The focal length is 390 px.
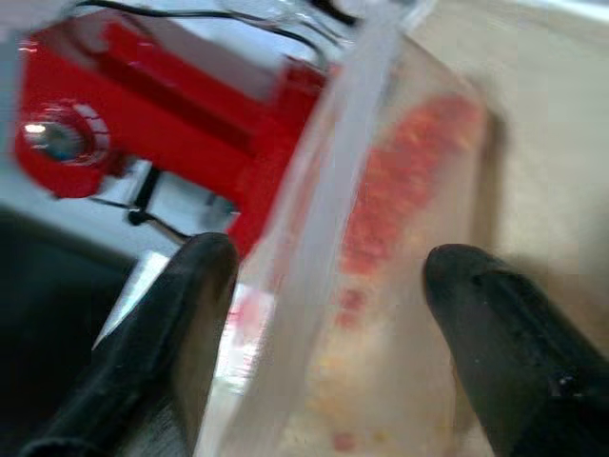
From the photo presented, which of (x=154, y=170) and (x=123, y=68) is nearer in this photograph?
(x=123, y=68)

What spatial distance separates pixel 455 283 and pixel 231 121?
36.0 centimetres

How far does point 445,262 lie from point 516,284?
19mm

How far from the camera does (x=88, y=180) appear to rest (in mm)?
414

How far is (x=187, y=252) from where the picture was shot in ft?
0.279

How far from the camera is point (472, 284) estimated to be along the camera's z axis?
0.251 feet

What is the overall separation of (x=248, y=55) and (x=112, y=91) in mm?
201

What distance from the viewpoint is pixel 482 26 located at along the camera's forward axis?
208 mm

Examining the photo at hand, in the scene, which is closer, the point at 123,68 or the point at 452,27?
the point at 452,27

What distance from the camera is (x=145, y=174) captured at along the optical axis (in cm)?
48.2

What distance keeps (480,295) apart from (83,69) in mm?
398

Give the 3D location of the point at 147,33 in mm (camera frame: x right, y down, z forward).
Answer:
(-164, -199, 404)

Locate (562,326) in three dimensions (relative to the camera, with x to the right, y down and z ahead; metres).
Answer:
(0.043, 0.017, 0.063)

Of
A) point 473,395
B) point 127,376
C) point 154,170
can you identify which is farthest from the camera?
point 154,170

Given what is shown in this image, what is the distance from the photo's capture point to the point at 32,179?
419mm

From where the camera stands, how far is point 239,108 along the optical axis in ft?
1.332

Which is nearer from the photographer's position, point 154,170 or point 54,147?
point 54,147

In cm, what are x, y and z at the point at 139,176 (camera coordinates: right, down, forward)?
(-20.5, -5.8, 48.1)

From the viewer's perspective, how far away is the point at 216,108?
15.74 inches

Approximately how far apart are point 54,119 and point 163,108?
104 mm

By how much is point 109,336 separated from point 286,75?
40.2 cm

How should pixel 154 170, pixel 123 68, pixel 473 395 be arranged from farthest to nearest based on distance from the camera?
pixel 154 170, pixel 123 68, pixel 473 395

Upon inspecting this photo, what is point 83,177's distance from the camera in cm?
41.2
